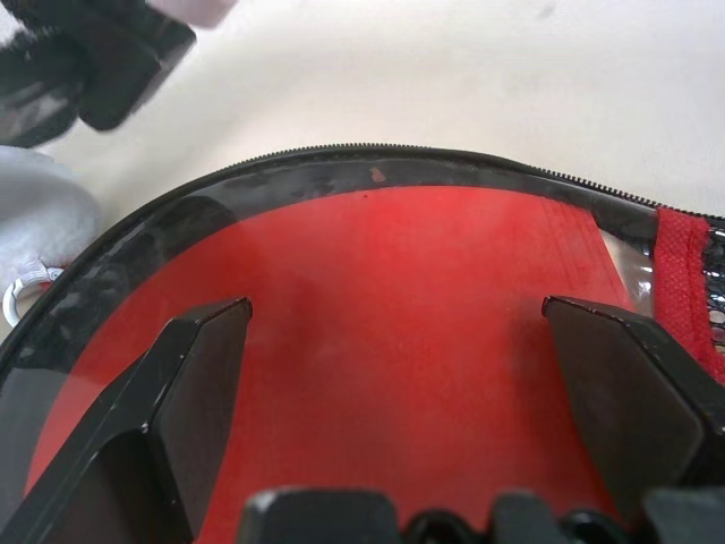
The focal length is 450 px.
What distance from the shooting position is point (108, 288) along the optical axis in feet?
0.43

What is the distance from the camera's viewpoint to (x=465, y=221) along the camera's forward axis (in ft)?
0.42

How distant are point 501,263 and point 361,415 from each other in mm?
54

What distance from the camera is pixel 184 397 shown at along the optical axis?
0.07 m

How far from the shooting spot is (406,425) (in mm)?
95

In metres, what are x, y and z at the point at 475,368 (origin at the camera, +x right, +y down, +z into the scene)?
(0.026, 0.021, 0.102)

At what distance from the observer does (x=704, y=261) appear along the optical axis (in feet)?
0.38

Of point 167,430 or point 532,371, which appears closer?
point 167,430

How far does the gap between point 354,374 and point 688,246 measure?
0.10m

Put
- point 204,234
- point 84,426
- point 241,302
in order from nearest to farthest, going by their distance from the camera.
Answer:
point 84,426 → point 241,302 → point 204,234

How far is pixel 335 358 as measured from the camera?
105mm

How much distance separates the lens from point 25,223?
0.479ft

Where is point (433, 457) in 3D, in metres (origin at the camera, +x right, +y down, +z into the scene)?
(0.014, 0.037, 0.090)

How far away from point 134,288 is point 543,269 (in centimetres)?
11.4

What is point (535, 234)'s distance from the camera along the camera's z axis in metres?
0.12

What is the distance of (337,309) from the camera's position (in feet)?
0.37

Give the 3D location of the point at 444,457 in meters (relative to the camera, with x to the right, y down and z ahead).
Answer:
(0.017, 0.037, 0.090)

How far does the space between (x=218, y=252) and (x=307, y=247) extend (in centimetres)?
2.7

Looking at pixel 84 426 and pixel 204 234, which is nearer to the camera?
pixel 84 426

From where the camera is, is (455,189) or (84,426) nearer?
(84,426)

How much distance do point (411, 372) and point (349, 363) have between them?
0.57 inches

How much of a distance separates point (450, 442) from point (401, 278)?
0.04 meters

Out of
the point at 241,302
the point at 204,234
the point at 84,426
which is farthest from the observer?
the point at 204,234
